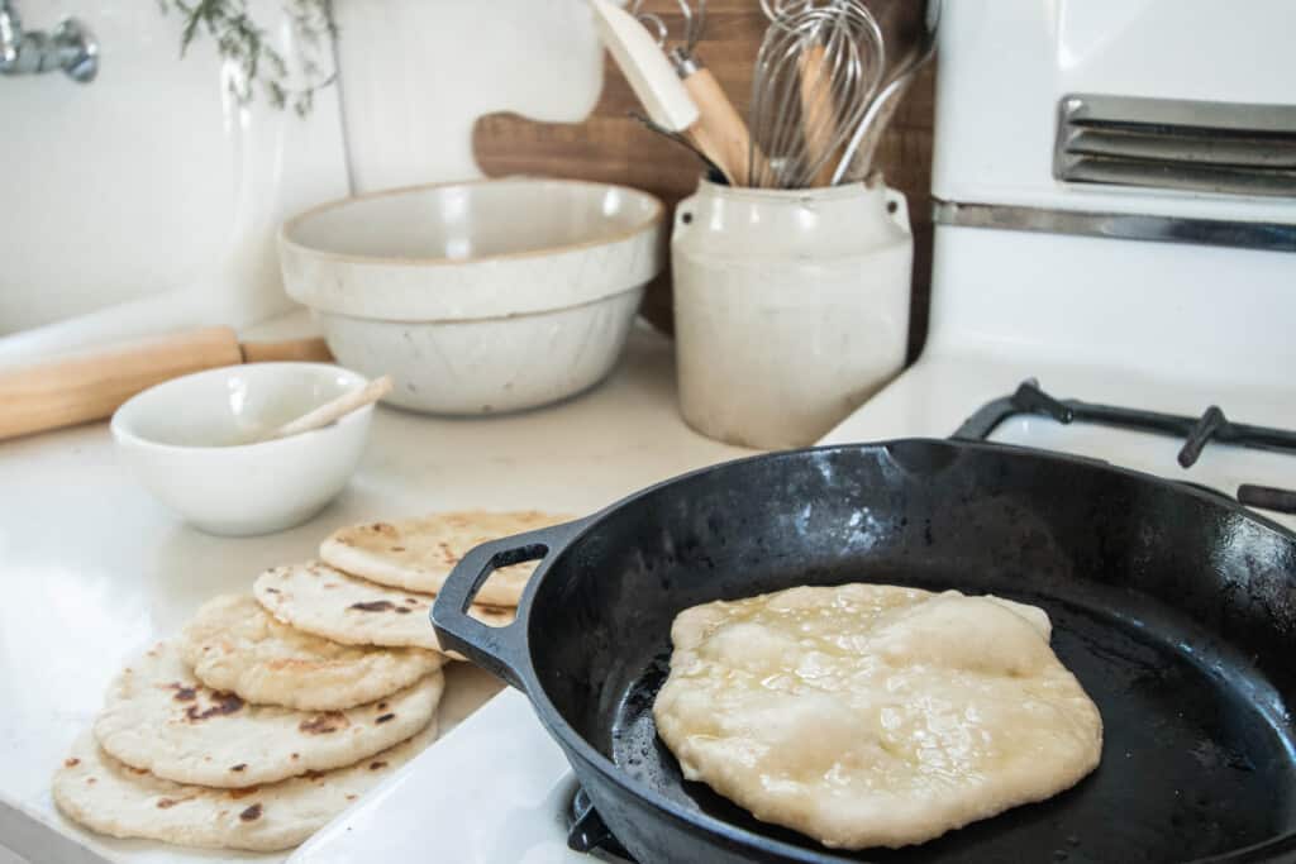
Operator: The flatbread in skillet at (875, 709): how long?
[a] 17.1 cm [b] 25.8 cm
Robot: a
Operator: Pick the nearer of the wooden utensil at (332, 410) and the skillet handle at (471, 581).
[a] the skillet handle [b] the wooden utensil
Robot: a
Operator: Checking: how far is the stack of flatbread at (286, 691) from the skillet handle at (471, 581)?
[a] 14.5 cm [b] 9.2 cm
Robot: a
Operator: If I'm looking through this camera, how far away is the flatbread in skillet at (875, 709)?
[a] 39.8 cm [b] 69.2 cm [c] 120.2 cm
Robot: b
